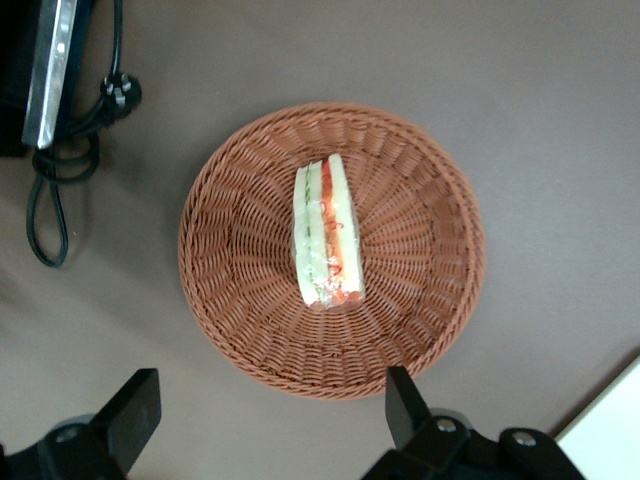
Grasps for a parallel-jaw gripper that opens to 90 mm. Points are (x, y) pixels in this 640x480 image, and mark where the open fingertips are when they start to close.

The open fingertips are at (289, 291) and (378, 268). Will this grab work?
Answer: Yes

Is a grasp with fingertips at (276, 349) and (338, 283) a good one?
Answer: No

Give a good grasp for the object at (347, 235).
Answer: [[281, 275], [379, 256]]

